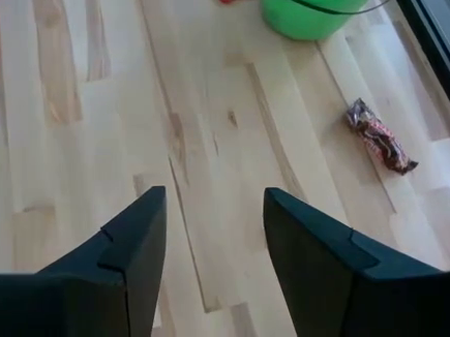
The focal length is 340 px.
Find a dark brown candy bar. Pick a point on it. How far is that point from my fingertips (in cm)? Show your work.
Where the fingertips would meet: pixel (224, 206), depth ≈ 10.9 cm
Dark brown candy bar: pixel (376, 134), depth ≈ 37.7 cm
Ahead = object depth - fingertip depth = 37.7 - 10.9 = 26.8 cm
Right of the fingertips ≈ 19.6 cm
Down from the fingertips ≈ -3.4 cm
Straight-line distance = √(ahead² + right² + down²) = √(26.8² + 19.6² + (-3.4)²) = 33.4 cm
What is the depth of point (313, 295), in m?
0.076
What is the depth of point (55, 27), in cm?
43.5
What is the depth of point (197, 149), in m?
0.388
